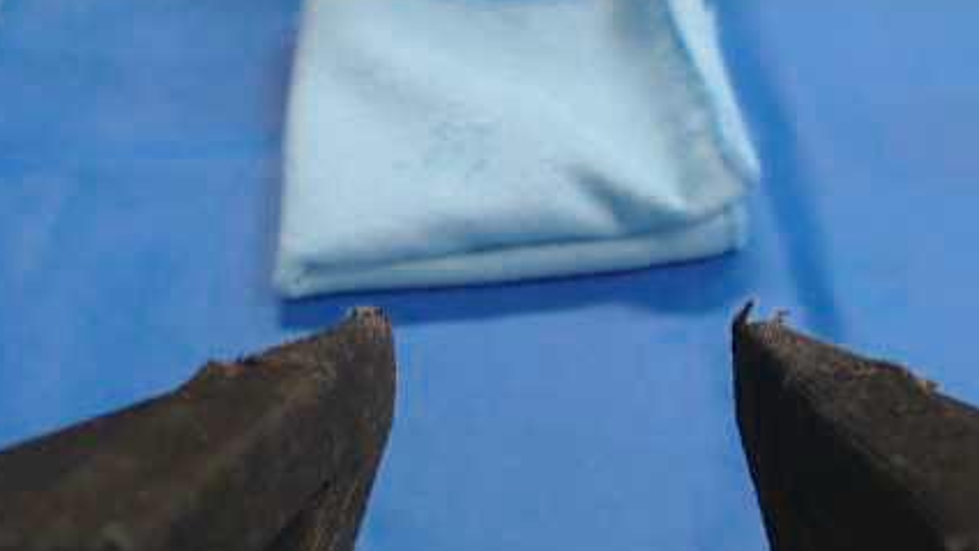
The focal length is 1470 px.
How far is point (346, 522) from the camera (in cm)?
14.7
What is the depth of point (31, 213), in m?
0.474
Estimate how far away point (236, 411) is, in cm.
12.3
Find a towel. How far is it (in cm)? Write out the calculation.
Position in the image: (475, 139)
Opposite edges: (287, 137), (735, 104)
Size in pixels = √((735 − 287)² + (137 − 104)²) = 449 px
True size ≈ 14.3 cm
Distance = focal length × true size ÷ size in pixels = 1470 × 14.3 ÷ 449 = 46.8 cm
